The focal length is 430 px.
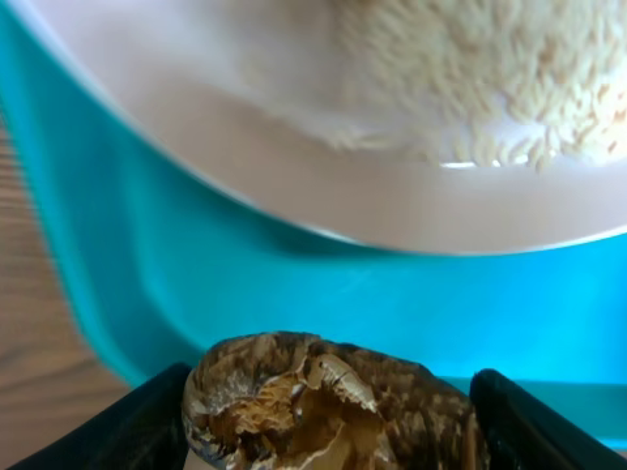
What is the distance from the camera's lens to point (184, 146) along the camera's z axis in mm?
93

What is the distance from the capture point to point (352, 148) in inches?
4.01

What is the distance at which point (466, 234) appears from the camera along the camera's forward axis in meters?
0.096

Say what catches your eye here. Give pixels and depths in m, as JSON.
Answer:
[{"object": "crumpled wrapper", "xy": [328, 397], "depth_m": 0.079}, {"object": "teal tray", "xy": [179, 280], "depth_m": 0.134}, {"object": "white plate", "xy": [218, 145], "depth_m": 0.097}]

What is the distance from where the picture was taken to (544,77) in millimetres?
87

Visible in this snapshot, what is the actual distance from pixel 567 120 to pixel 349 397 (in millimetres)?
76

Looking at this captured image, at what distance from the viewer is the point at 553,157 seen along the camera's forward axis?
95 millimetres

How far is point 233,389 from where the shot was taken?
0.265ft

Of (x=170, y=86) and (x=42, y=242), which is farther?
(x=42, y=242)

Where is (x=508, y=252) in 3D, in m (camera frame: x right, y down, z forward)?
(0.043, 0.004, 0.091)

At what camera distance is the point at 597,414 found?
5.34 inches

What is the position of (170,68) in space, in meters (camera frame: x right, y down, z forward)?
(-0.032, -0.037, 0.097)

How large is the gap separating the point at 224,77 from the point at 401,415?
8.0cm

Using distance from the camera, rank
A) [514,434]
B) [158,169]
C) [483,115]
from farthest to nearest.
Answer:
1. [158,169]
2. [483,115]
3. [514,434]

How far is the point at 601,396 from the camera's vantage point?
0.138 meters

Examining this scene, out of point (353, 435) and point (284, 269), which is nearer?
point (353, 435)

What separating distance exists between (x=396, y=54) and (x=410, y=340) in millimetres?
88

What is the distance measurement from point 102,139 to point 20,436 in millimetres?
156
